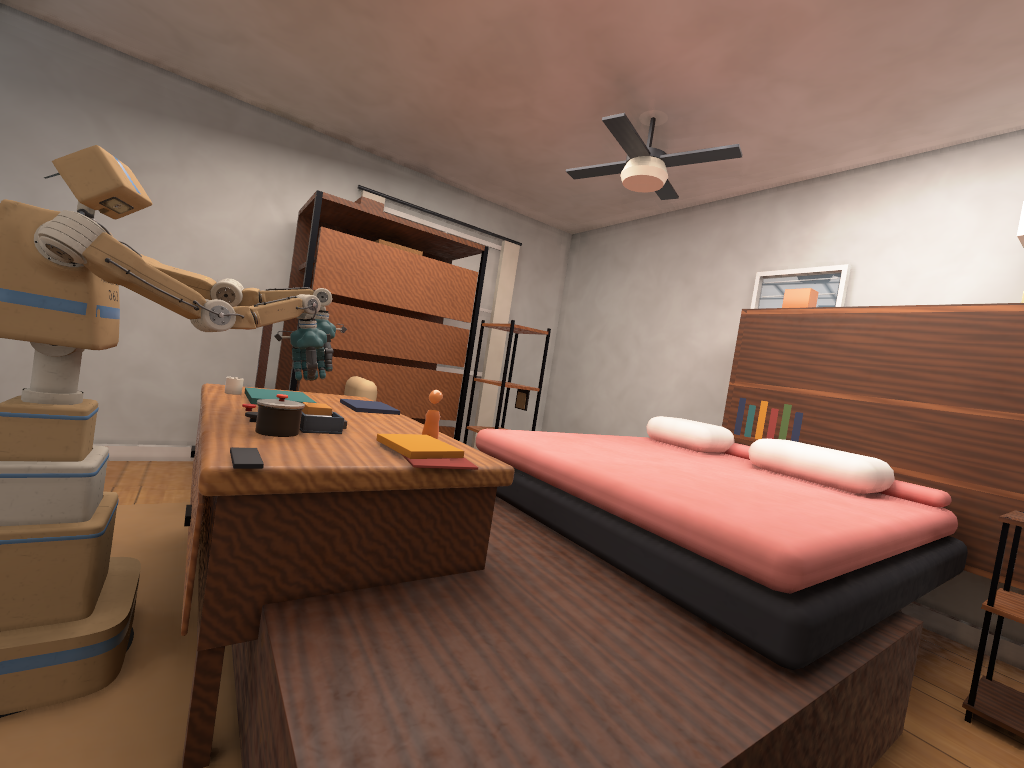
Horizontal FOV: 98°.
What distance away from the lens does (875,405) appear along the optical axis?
8.404 feet

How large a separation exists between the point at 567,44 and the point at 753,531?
2.48m

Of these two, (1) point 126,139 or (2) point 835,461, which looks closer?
(2) point 835,461

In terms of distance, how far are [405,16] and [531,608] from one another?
282.7 cm

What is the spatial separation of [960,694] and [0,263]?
369.7 cm

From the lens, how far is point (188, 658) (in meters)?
1.44

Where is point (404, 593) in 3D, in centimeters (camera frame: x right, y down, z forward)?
(-30.5, 59.4, 126.7)

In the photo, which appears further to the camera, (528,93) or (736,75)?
(528,93)

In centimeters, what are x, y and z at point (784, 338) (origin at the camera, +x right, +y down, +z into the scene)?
(183.0, -30.6, 299.9)

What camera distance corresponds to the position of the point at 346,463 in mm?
1189

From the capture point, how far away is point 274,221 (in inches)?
144.18

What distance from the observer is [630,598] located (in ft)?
4.74

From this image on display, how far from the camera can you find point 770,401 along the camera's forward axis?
119.27 inches

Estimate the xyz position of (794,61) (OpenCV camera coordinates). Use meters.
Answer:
(1.407, -1.606, 2.223)

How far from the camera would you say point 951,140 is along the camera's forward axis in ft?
8.65

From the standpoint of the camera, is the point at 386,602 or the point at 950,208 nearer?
the point at 386,602

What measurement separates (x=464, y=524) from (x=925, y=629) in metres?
2.86

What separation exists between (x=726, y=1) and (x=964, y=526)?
107.53 inches

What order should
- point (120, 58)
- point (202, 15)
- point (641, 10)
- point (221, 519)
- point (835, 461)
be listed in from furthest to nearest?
point (120, 58) → point (202, 15) → point (835, 461) → point (641, 10) → point (221, 519)

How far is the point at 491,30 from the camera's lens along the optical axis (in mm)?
2327

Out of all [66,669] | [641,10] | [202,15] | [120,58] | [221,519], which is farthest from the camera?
[120,58]

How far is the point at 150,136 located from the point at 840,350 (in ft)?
15.93

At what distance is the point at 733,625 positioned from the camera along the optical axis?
1265mm
